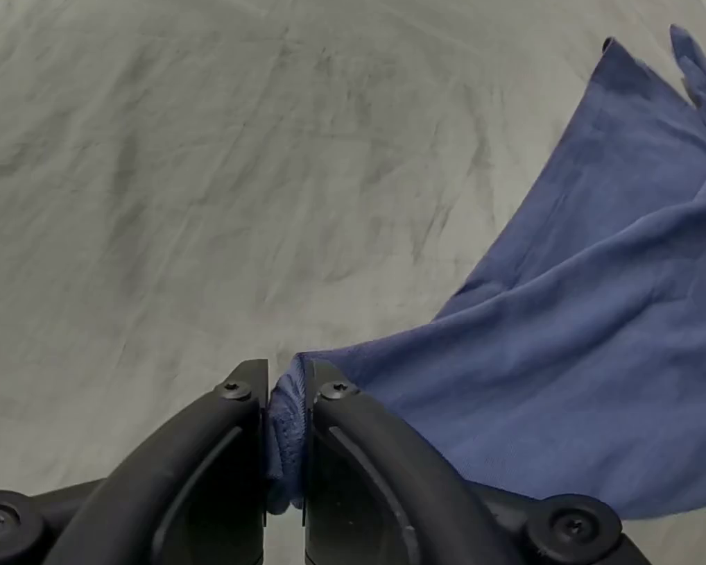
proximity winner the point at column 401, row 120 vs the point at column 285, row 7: point at column 401, row 120
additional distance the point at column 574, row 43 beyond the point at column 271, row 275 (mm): 115
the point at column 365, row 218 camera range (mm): 188
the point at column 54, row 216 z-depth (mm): 168
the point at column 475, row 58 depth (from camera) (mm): 253
